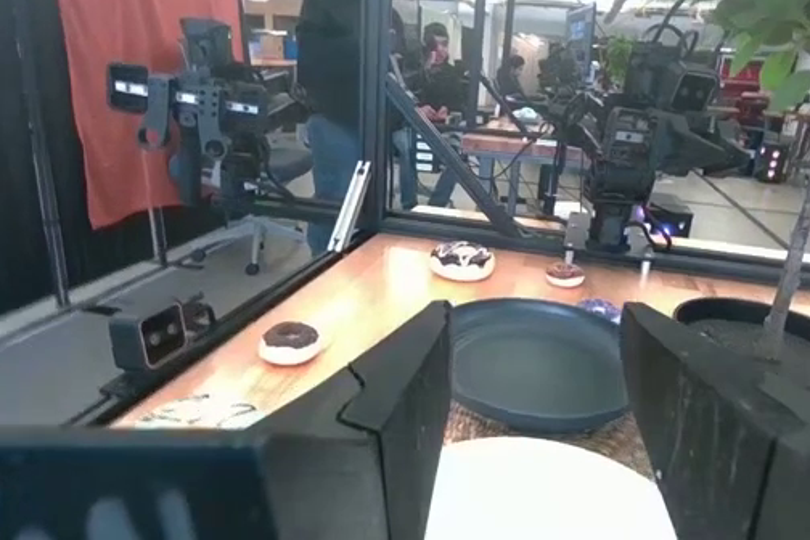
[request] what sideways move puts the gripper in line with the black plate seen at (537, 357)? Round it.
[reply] right by 4cm
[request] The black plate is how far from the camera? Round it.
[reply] 45cm
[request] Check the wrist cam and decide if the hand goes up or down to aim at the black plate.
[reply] down
